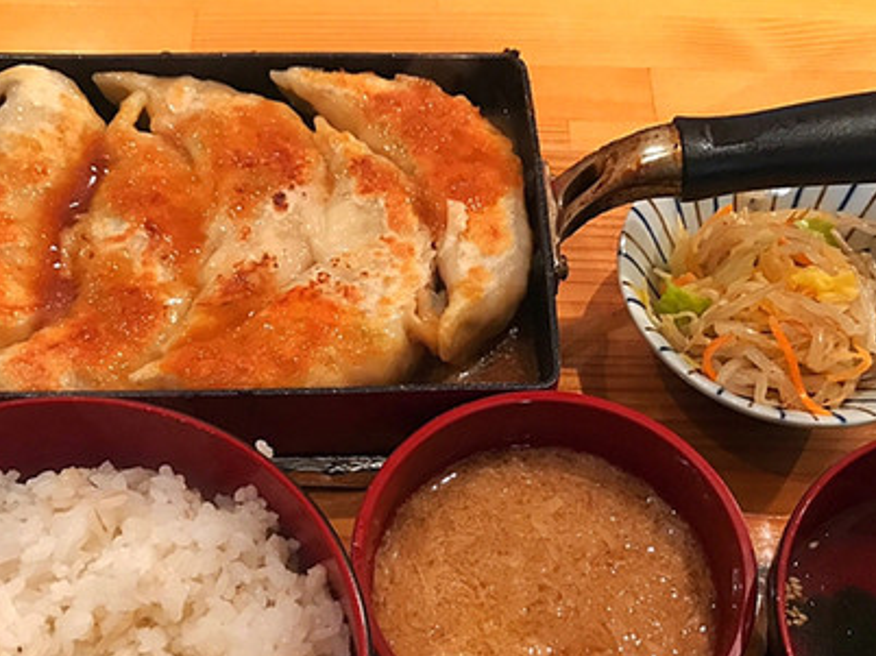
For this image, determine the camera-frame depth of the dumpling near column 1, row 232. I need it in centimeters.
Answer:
around 41.5 centimetres
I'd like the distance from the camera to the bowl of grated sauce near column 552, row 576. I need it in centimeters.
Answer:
around 36.8 centimetres
